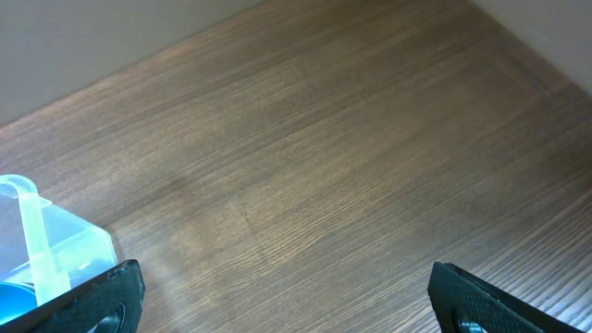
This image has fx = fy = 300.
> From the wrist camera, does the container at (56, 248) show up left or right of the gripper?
Left for the container at (56, 248).
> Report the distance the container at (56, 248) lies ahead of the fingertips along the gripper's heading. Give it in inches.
5.1 in along the approach axis.
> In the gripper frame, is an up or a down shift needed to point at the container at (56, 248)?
It's down in the gripper's frame.
